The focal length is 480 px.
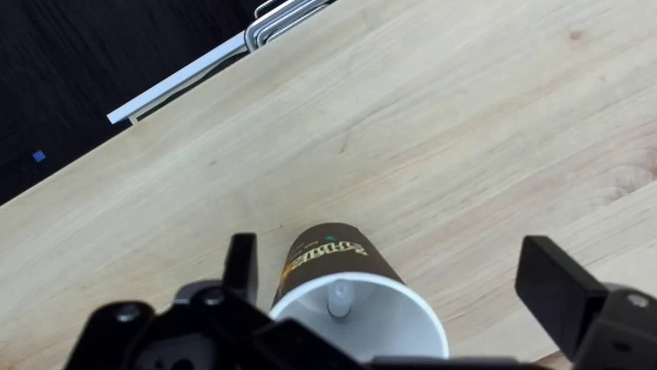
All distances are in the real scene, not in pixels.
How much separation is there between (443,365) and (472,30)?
9.40 inches

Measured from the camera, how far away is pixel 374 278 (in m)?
0.207

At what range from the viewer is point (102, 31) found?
106.9 centimetres

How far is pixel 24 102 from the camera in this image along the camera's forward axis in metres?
1.093

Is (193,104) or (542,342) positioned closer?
(193,104)

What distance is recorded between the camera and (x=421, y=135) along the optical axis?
0.993ft

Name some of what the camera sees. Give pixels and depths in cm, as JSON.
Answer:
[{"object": "marker", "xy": [339, 299], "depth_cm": 29.8}]

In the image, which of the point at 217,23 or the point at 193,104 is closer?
the point at 193,104

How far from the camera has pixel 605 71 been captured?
0.990ft

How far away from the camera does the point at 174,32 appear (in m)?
1.079

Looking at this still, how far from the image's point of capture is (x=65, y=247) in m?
0.304

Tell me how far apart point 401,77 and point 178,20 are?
36.13 inches

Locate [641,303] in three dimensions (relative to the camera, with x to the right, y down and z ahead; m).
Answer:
(0.073, 0.028, 0.117)

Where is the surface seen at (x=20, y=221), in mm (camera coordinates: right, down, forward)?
(-196, 23, 297)

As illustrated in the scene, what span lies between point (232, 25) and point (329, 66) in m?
0.873

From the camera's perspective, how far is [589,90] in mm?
304

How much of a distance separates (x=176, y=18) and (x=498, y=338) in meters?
0.985

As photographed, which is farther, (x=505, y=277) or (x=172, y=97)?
(x=172, y=97)
